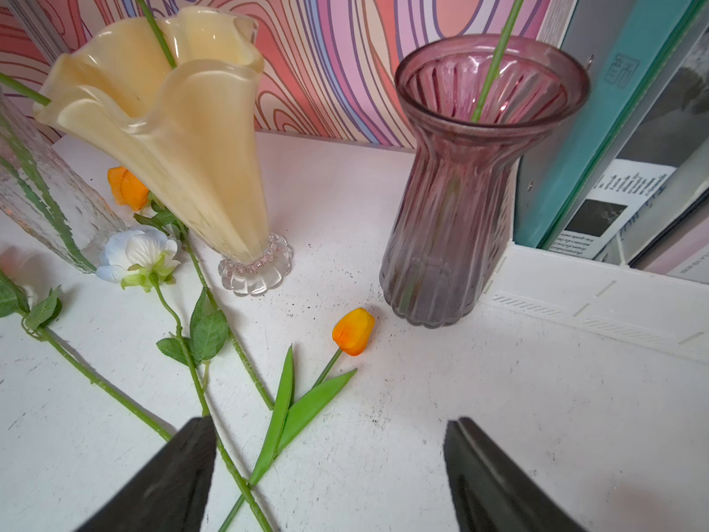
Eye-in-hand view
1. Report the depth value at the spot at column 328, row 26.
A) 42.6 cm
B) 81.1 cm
A)
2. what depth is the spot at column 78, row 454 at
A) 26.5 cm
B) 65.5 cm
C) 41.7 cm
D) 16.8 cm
A)
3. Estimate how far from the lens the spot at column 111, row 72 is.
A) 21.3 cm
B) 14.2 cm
A)
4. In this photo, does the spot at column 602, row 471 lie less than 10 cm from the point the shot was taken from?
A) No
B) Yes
A)
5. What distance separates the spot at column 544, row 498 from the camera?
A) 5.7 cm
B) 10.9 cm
A)
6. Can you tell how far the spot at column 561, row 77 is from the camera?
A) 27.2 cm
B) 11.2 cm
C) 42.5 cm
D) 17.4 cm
D)
